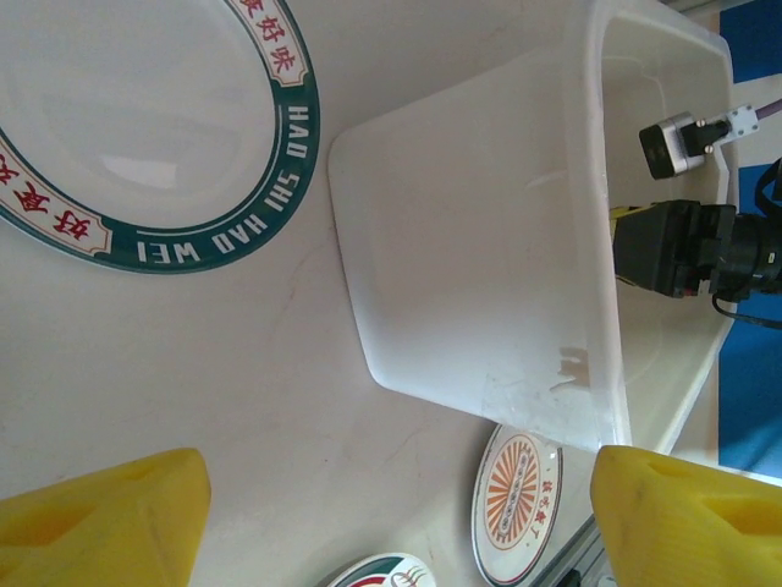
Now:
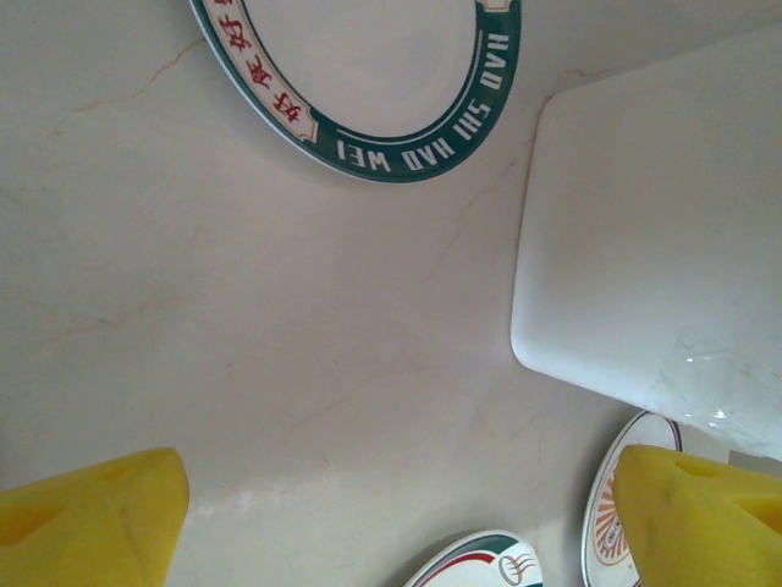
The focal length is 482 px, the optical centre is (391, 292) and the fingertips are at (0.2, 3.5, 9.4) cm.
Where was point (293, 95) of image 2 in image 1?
[79, 210]
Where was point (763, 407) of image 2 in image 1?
[554, 424]
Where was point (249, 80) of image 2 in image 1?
[19, 210]
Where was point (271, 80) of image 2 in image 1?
[50, 201]
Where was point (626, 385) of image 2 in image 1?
[468, 407]
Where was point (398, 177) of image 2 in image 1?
[209, 264]
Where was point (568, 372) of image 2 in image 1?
[426, 394]
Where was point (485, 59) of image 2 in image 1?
[288, 131]
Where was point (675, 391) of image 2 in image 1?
[498, 413]
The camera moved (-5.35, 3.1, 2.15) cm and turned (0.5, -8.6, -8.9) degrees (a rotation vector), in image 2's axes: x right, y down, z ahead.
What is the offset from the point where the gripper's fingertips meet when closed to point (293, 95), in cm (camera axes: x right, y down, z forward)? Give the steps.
Same point in image 1: (79, 210)
Lens distortion: small
Corrected for the turn = (79, 210) rotated by (-0.5, 8.6, 8.9) degrees = (188, 182)
Parallax in x = 188 - 293 = -105 px
Pixels from centre = 188 - 391 = -203 px
Depth = (focal length * move right - pixels from centre * move ahead) / parallax = (482 * (-5.35) - (-203) * 2.15) / (-105) = (-2578.7 - (-436.45)) / (-105) = -2142.25 / (-105) = 20.4 cm
Right of the camera = (x - centre x) * depth / focal length = (293 - 391) * 20.4 / 482 = -4.1 cm
Down from the camera = (y - centre y) * depth / focal length = (95 - 292) * 20.4 / 482 = -8.3 cm
Offset = (right, down, depth) - fingertips = (-4.1, -8.3, 20.4) - (0.2, 3.5, 9.4) = (-4.3, -11.8, 11.0) cm
Would closing now pinch that exact spot? no
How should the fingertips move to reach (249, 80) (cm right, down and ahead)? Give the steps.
Same point in image 1: (19, 210)
Lens distortion: small
Corrected for the turn = (19, 210) rotated by (-0.5, 8.6, 8.9) degrees = (138, 176)
Parallax in x = 138 - 249 = -111 px
Pixels from centre = 138 - 391 = -253 px
Depth = (focal length * move right - pixels from centre * move ahead) / parallax = (482 * (-5.35) - (-253) * 2.15) / (-111) = (-2578.7 - (-543.95)) / (-111) = -2034.75 / (-111) = 18.3 cm
Right of the camera = (x - centre x) * depth / focal length = (249 - 391) * 18.3 / 482 = -5.4 cm
Down from the camera = (y - centre y) * depth / focal length = (80 - 292) * 18.3 / 482 = -8.0 cm
Offset = (right, down, depth) - fingertips = (-5.4, -8.0, 18.3) - (0.2, 3.5, 9.4) = (-5.6, -11.5, 8.9) cm
Would closing now pinch that exact spot? no
